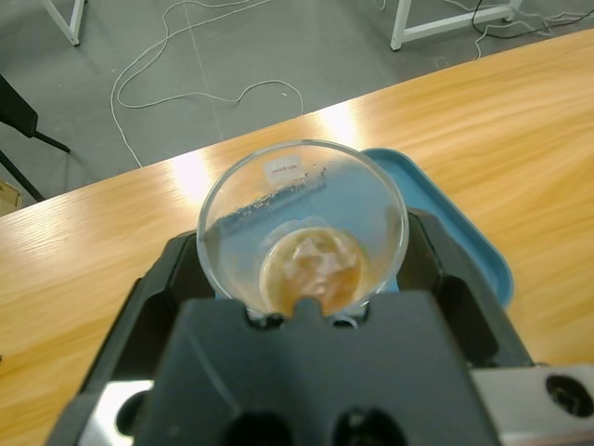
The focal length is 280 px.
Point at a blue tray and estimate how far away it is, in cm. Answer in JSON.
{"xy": [421, 194], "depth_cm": 24.2}
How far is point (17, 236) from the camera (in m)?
0.268
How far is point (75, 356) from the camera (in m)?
0.213
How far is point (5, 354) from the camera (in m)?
0.218
